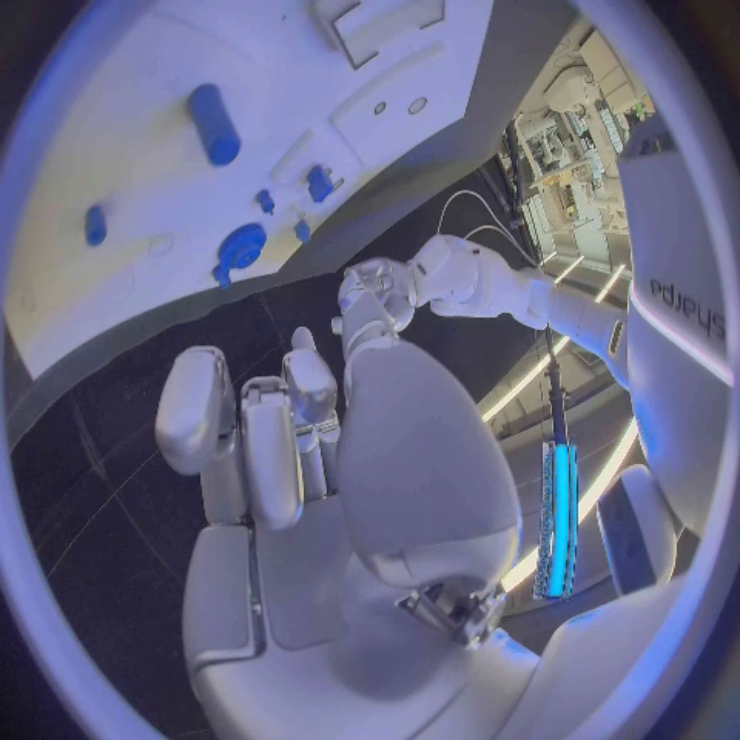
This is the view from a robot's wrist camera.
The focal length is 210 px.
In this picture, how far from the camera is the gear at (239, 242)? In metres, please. about 0.188 metres
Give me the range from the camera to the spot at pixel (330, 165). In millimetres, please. about 181 millimetres
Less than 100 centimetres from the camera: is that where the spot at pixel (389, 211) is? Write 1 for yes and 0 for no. 1
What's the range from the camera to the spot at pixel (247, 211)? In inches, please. about 6.8 inches
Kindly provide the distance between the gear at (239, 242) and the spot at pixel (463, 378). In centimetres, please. about 135.8 centimetres
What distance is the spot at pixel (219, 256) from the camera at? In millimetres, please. about 189 millimetres
